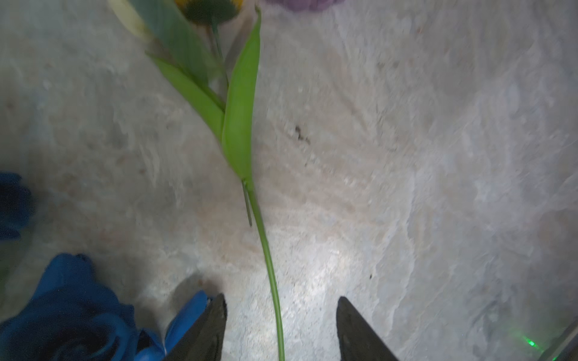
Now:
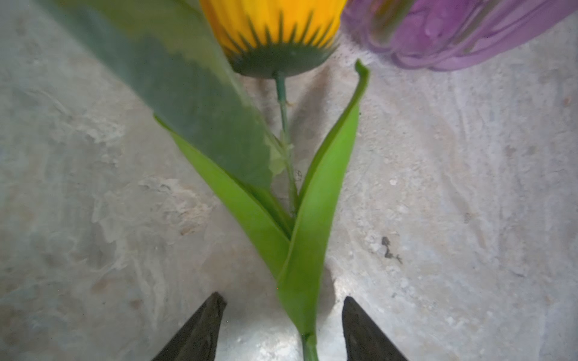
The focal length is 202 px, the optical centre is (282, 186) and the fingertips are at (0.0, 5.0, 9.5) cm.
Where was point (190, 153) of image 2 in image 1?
[166, 70]
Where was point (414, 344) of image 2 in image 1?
[323, 197]
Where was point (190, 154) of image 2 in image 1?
[166, 72]
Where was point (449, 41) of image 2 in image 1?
out of view
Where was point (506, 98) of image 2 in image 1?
[375, 30]
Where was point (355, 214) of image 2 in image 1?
[276, 112]
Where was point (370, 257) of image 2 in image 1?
[288, 139]
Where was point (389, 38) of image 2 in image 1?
out of view
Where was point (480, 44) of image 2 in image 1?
out of view
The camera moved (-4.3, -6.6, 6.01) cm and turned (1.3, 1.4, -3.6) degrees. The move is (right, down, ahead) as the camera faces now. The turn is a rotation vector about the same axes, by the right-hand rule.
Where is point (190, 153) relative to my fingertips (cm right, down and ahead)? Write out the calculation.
Same point in image 1: (166, 70)
Lens distortion: small, but non-square pixels can throw off triangulation
Estimated depth ~ 8.8 cm
Right of the camera = (x - centre x) * depth / focal length = (190 - 282) * 8.8 / 202 = -4.0 cm
Down from the camera = (y - centre y) * depth / focal length = (153 - 186) * 8.8 / 202 = -1.4 cm
From the fingertips = (right, down, depth) - fingertips = (-4.0, -1.4, 8.8) - (0.0, 5.0, 9.5) = (-4.0, -6.4, -0.7) cm
Would the fingertips close on that exact spot? no
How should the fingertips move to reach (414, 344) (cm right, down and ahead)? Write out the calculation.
Same point in image 1: (323, 197)
Lens distortion: small
Corrected for the turn = (323, 197) rotated by (-1.3, -1.4, 3.6) degrees = (317, 204)
Parallax in y = 204 - 344 = -140 px
Pixels from centre = 204 - 186 = 18 px
Depth = (focal length * move down - pixels from centre * move ahead) / parallax = (202 * (-6.6) - 18 * 6.01) / (-140) = (-1333.2 - 108.18) / (-140) = -1441.38 / (-140) = 10.3 cm
Right of the camera ~ 6.8 cm
Down from the camera ~ 7.6 cm
From the fingertips = (right, down, depth) - fingertips = (6.8, 7.6, 10.3) - (0.0, 5.0, 9.5) = (6.8, 2.6, 0.8) cm
Would the fingertips close on that exact spot? no
